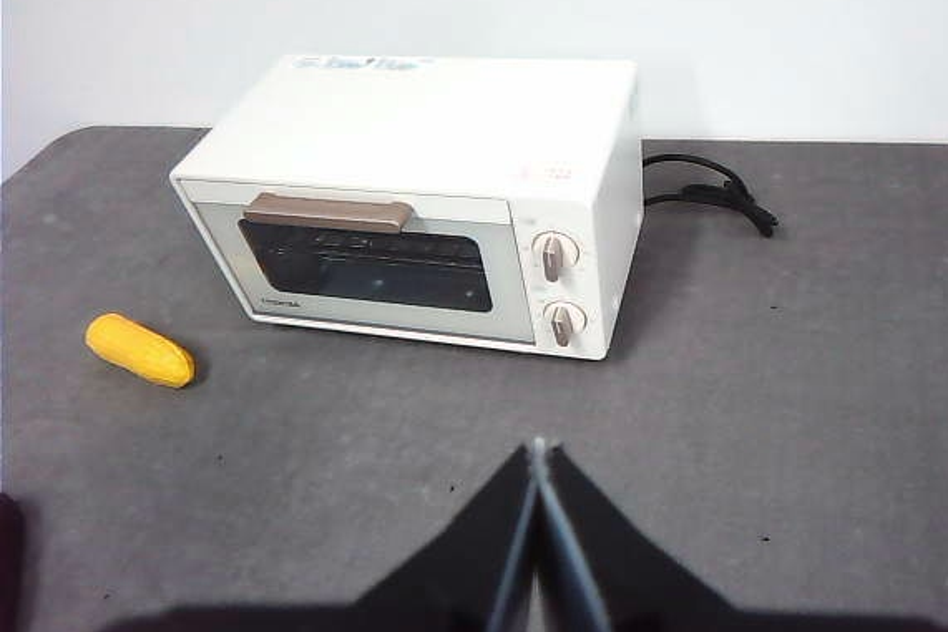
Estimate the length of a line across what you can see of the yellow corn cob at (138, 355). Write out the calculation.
Real size ≈ 4.1 cm
Edge pixels: (131, 370), (151, 330)
Apparent size = √((151 - 131)² + (370 - 330)²) = 45 px
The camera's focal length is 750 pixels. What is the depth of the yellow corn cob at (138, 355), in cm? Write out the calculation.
Distance from the camera = focal length · real size / apparent size = 750 · 4.1 / 45 = 68.3 cm
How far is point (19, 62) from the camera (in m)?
1.042
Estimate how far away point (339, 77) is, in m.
0.699
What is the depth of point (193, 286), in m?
0.823
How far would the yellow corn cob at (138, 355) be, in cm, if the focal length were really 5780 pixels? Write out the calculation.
Distance from the camera = focal length · real size / apparent size = 5780 · 4.1 / 45 = 526.6 cm
